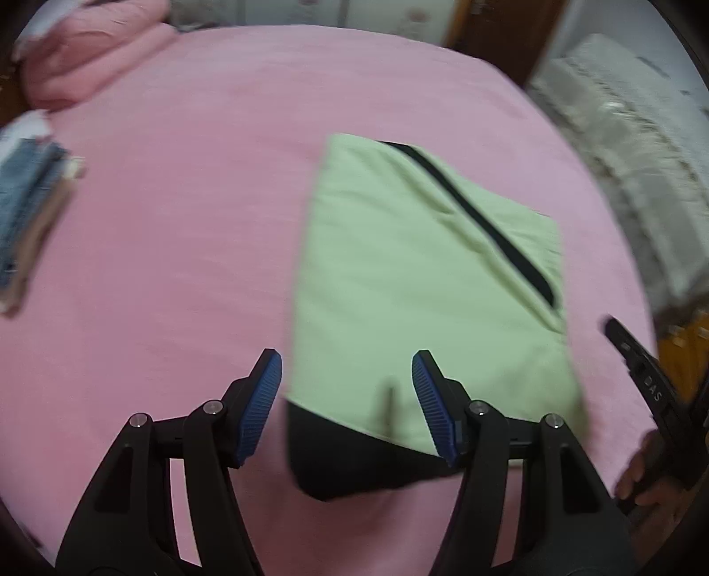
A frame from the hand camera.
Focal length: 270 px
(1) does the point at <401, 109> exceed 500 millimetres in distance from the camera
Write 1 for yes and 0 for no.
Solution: 0
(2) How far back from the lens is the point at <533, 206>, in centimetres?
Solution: 33.3 centimetres.
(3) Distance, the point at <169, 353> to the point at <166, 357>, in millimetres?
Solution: 4 millimetres.
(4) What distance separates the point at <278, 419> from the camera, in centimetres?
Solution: 16.4 centimetres.
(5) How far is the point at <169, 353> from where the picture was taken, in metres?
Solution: 0.163 metres.
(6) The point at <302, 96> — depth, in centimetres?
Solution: 34.3 centimetres.
